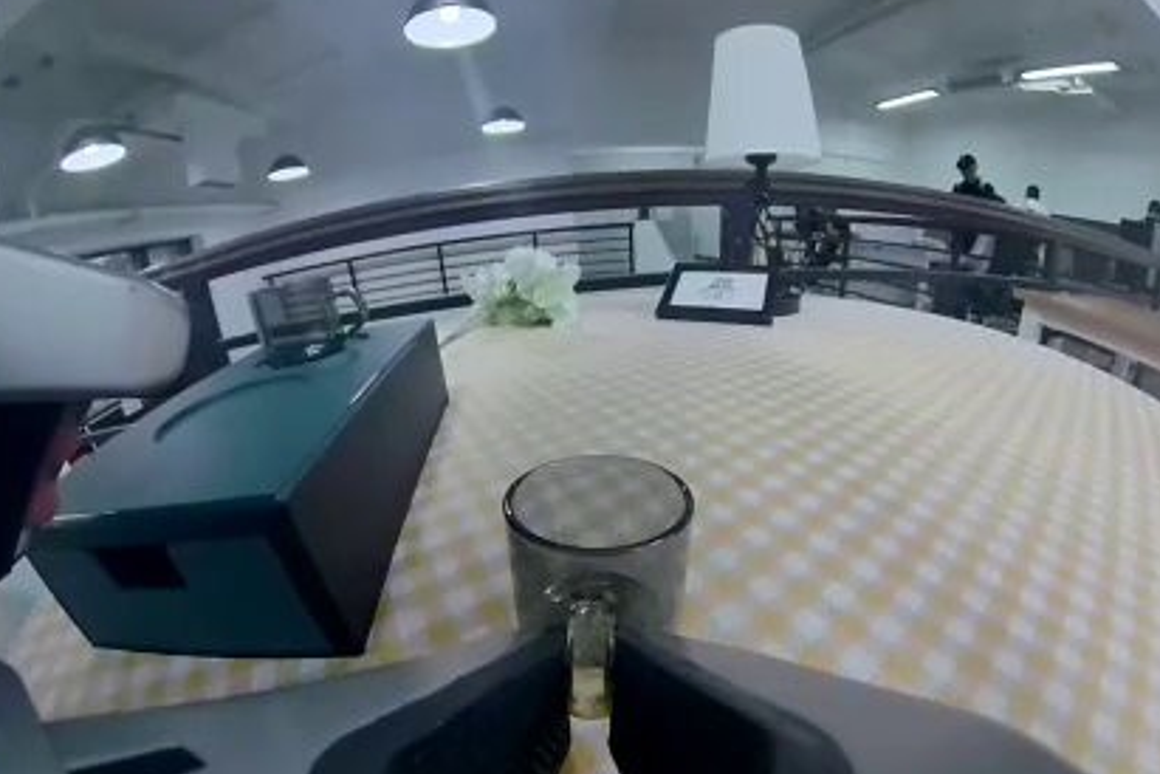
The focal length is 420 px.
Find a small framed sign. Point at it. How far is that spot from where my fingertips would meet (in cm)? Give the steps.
Where the fingertips would meet: at (572, 619), depth: about 10.7 cm
Small framed sign: at (698, 292), depth: about 53.0 cm
Ahead = object depth - fingertip depth = 53.0 - 10.7 = 42.3 cm
Right of the fingertips: about 13.7 cm
Down from the fingertips: about -22.1 cm
Distance = sqrt(ahead^2 + right^2 + down^2) = sqrt(42.3^2 + 13.7^2 + (-22.1)^2) = 49.7 cm
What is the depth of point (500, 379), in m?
0.36
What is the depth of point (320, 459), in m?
0.12
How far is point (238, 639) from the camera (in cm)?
11.1
